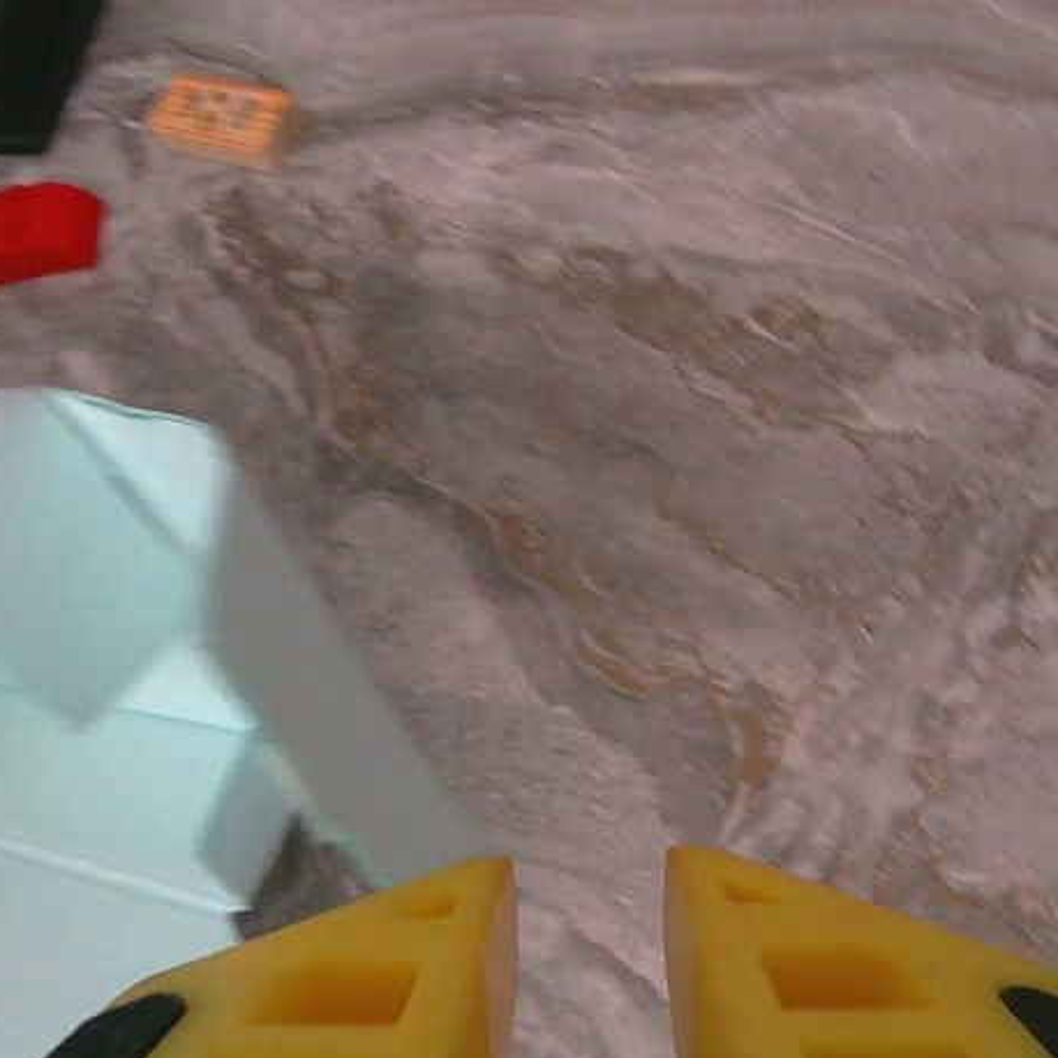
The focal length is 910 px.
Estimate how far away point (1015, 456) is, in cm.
27.2
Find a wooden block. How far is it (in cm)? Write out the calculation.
Pixel: (211, 116)
Edge pixels: (213, 158), (230, 79)
Apparent size = √((230 − 213)² + (158 − 79)²) = 81 px
Real size ≈ 3.3 cm
Distance from the camera = focal length × real size ÷ apparent size = 910 × 3.3 ÷ 81 = 37.1 cm
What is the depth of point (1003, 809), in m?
0.24
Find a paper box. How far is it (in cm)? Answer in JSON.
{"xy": [102, 687], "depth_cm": 15.0}
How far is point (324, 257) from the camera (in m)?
0.35
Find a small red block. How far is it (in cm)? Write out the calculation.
Pixel: (26, 232)
Edge pixels: (20, 185), (37, 276)
Apparent size = √((37 − 20)² + (276 − 185)²) = 93 px
Real size ≈ 3.7 cm
Distance from the camera = focal length × real size ÷ apparent size = 910 × 3.7 ÷ 93 = 36.2 cm
